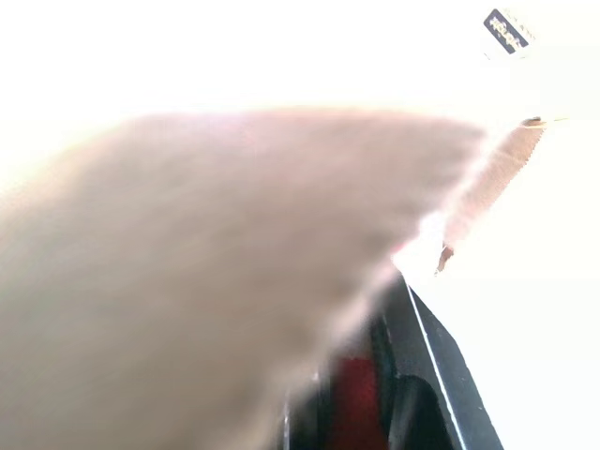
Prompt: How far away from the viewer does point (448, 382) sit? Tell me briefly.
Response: The camera sees point (448, 382) at a depth of 6.3 cm.

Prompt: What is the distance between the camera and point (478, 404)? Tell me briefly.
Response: From the viewpoint of this photo, point (478, 404) is 6.1 cm away.

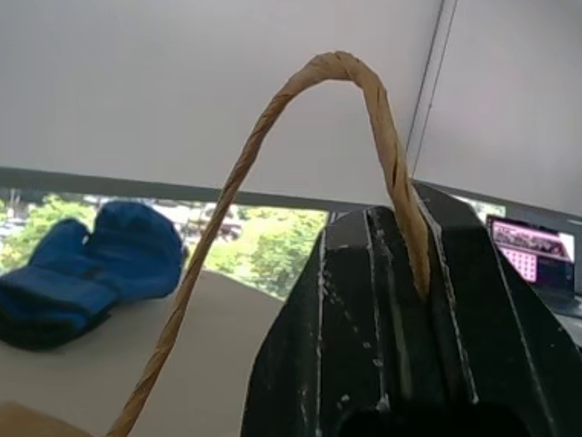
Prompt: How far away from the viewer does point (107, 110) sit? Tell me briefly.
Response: The camera sees point (107, 110) at a depth of 96.0 cm.

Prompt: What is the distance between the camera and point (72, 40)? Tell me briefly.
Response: From the viewpoint of this photo, point (72, 40) is 89.7 cm away.

